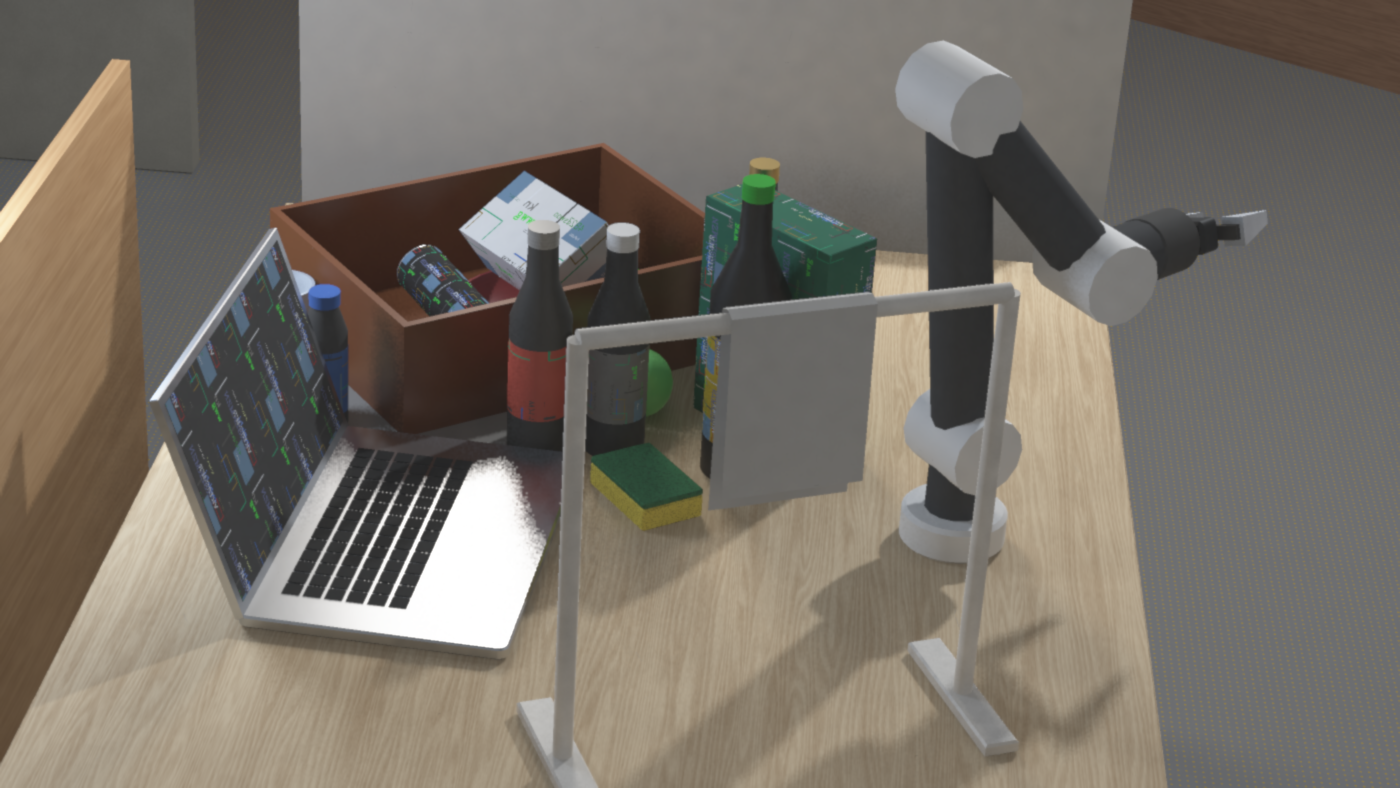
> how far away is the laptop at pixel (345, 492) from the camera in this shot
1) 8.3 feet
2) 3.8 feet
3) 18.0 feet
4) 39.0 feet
1) 8.3 feet
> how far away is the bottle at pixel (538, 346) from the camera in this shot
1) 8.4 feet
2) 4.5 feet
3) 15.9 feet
1) 8.4 feet
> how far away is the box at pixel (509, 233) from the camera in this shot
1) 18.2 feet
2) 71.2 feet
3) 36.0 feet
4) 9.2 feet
4) 9.2 feet
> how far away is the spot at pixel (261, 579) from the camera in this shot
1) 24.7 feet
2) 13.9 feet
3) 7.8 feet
3) 7.8 feet
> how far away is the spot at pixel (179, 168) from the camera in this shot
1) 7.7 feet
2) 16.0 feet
2) 16.0 feet
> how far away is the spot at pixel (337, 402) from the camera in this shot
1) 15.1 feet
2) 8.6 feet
2) 8.6 feet
